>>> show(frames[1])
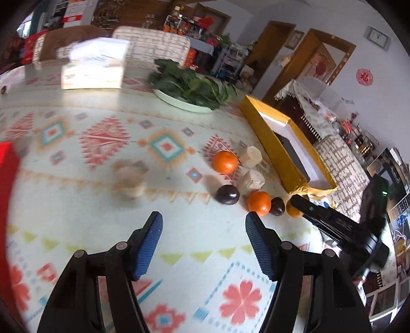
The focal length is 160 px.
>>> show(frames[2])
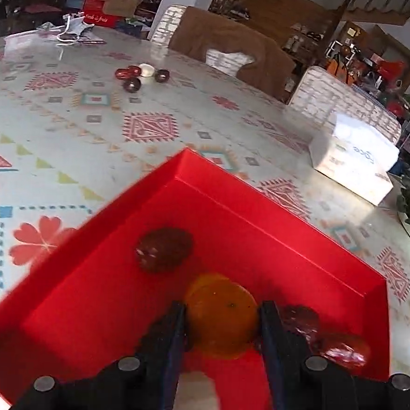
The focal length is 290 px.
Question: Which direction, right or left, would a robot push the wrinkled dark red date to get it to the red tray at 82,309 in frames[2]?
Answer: left

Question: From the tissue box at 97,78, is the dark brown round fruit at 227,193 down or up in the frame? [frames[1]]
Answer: down

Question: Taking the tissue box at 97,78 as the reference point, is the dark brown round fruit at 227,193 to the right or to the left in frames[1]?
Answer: right

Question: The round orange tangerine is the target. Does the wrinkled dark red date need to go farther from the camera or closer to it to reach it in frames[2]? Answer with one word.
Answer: closer

